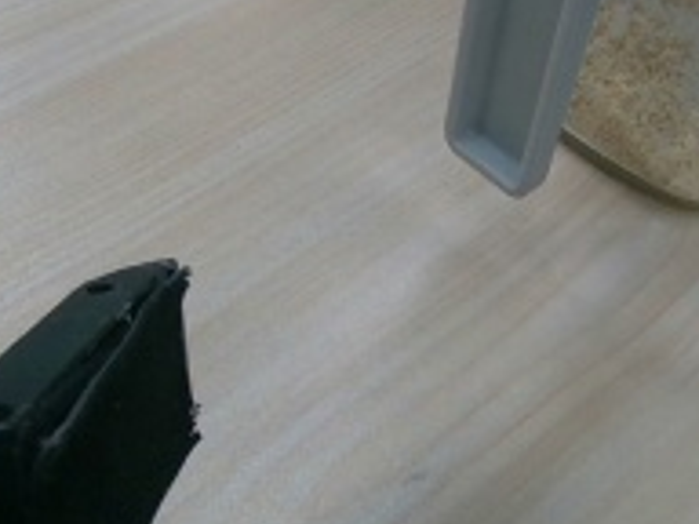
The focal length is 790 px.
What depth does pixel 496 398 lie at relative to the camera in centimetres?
14.9

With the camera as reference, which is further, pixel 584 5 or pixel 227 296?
pixel 227 296

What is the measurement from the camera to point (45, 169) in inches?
7.34

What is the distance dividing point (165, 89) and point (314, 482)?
0.110 meters

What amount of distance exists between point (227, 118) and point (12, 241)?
56 mm

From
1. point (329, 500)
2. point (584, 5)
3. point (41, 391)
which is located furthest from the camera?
point (329, 500)

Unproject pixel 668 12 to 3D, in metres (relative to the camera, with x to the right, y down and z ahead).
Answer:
(0.060, -0.047, 0.143)

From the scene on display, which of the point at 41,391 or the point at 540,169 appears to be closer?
the point at 41,391

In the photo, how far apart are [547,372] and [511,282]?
0.073 ft

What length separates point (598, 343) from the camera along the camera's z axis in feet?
0.511

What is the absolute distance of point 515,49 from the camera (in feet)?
0.433

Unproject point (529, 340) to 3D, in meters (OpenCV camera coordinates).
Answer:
(0.036, 0.016, 0.157)

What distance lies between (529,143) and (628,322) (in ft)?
0.153

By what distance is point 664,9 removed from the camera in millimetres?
143

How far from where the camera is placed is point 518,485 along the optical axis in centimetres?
13.9

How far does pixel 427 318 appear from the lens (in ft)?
0.526

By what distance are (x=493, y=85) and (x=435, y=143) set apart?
0.049 metres

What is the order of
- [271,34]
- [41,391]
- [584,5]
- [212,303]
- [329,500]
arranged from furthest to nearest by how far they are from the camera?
[271,34] → [212,303] → [329,500] → [584,5] → [41,391]

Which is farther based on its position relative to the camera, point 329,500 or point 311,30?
point 311,30

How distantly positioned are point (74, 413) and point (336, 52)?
6.16 inches

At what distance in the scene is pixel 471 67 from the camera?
0.461 ft

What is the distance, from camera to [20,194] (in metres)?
0.182

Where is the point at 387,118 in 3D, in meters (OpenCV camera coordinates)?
(0.010, -0.036, 0.195)
